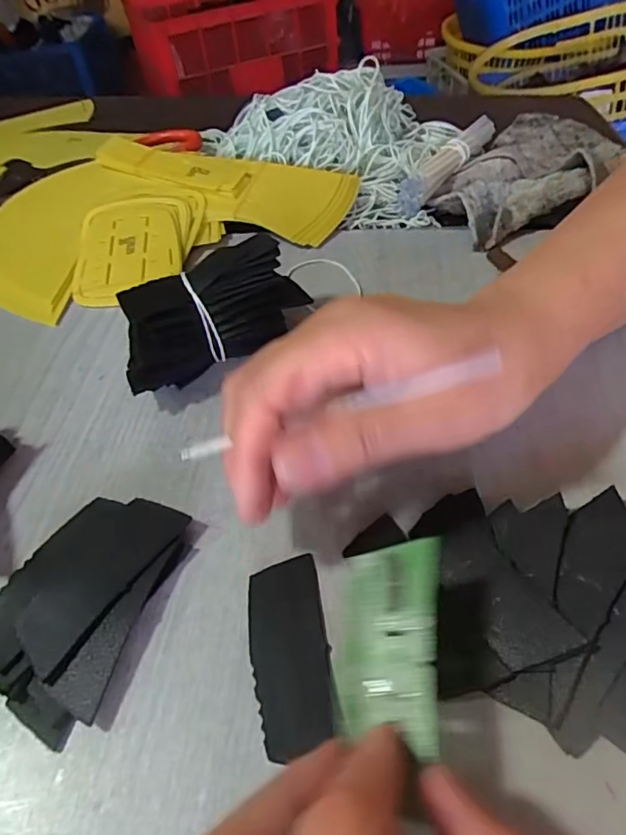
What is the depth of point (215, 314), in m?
0.263
